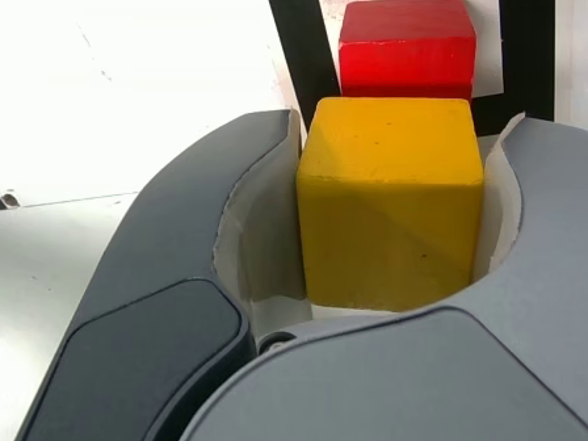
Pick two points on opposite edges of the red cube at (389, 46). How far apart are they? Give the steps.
Real size ≈ 4.0 cm
Edges: (339, 45), (477, 48)
Size in the image = √((477 − 339)² + (48 − 45)²) = 138 px
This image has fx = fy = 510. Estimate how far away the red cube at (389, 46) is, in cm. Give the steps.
Depth = focal length × real size ÷ size in the image = 510 × 4.0 ÷ 138 = 14.8 cm
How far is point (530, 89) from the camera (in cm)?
19.4
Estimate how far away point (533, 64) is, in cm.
18.9
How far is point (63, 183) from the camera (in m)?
0.25
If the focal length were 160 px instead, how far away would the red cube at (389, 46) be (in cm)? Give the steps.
Depth = focal length × real size ÷ size in the image = 160 × 4.0 ÷ 138 = 4.6 cm
